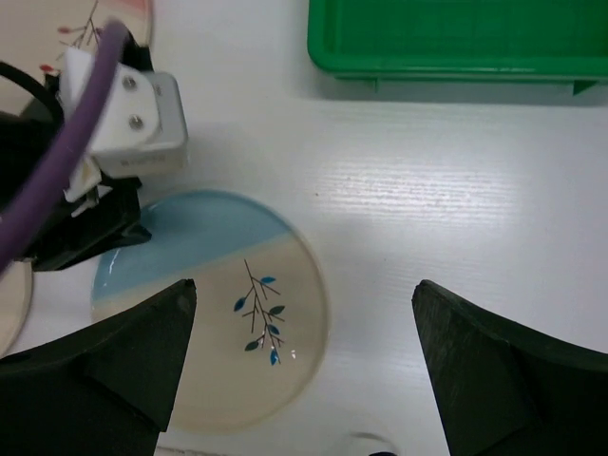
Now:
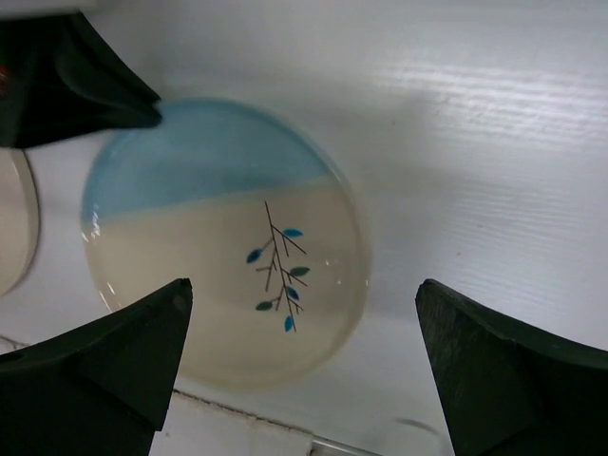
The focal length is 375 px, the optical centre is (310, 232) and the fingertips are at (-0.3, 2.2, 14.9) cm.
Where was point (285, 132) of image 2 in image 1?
[256, 207]
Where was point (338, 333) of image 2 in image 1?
[312, 360]
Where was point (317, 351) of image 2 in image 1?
[298, 380]
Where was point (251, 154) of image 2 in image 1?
[232, 225]
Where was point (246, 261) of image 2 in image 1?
[233, 310]
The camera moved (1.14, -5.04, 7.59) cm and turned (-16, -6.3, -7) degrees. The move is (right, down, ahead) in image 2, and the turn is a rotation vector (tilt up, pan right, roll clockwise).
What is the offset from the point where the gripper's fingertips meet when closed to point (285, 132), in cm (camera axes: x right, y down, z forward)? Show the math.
Same point in image 1: (256, 207)
Lens distortion: small
Corrected for the turn = (256, 207) rotated by (16, 6.3, 7) degrees = (306, 93)
Shift in y = 93 - 132 = -39 px
Pixels from centre = 93 - 232 = -139 px
Depth = (focal length * move down - pixels from centre * move ahead) / shift = (375 * (-5.04) - (-139) * 7.59) / (-39) = (-1890 - (-1055.01)) / (-39) = -834.99 / (-39) = 21.4 cm
Right of the camera = (x - centre x) * depth / focal length = (285 - 310) * 21.4 / 375 = -1.4 cm
Down from the camera = (y - centre y) * depth / focal length = (132 - 232) * 21.4 / 375 = -5.7 cm
Offset = (right, down, depth) - fingertips = (-1.4, -5.7, 21.4) - (-0.3, 2.2, 14.9) = (-1.1, -7.9, 6.5) cm
Would the fingertips close on that exact spot? no
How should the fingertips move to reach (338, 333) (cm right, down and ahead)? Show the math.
Same point in image 1: (312, 360)
Lens distortion: small
Corrected for the turn = (312, 360) rotated by (16, 6.3, 7) degrees = (344, 253)
Shift in y = 253 - 333 = -80 px
Pixels from centre = 253 - 232 = 21 px
Depth = (focal length * move down - pixels from centre * move ahead) / shift = (375 * (-5.04) - 21 * 7.59) / (-80) = (-1890 - 159.39) / (-80) = -2049.39 / (-80) = 25.6 cm
Right of the camera = (x - centre x) * depth / focal length = (338 - 310) * 25.6 / 375 = 1.9 cm
Down from the camera = (y - centre y) * depth / focal length = (333 - 232) * 25.6 / 375 = 6.9 cm
Offset = (right, down, depth) - fingertips = (1.9, 6.9, 25.6) - (-0.3, 2.2, 14.9) = (2.2, 4.7, 10.7) cm
Would the fingertips close on that exact spot? no
